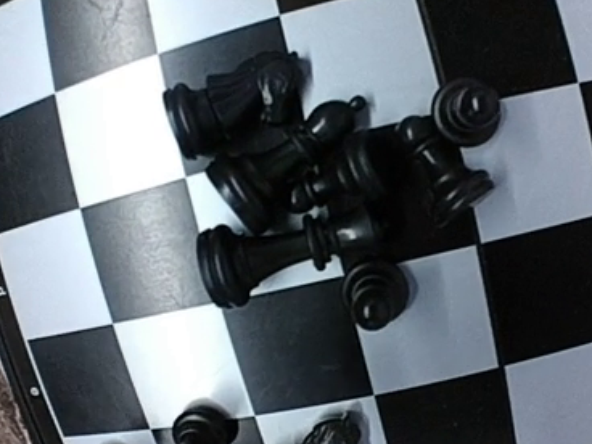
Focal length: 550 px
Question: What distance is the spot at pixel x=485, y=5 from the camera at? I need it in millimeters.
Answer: 115

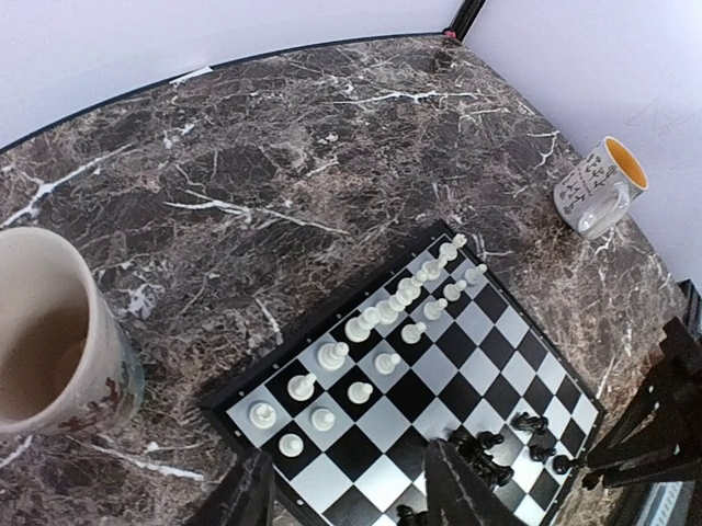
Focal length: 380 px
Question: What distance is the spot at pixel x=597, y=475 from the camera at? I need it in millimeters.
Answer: 177

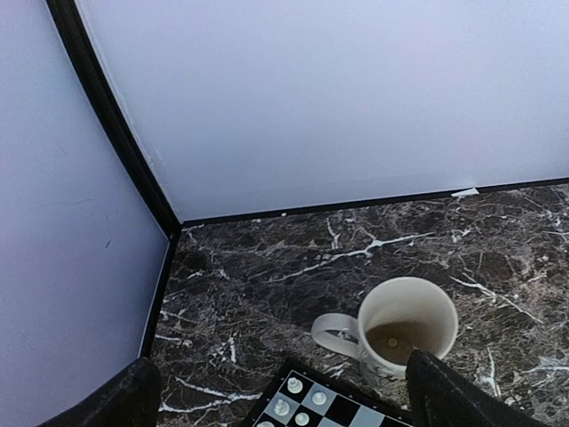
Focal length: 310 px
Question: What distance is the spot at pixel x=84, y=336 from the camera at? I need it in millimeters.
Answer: 333

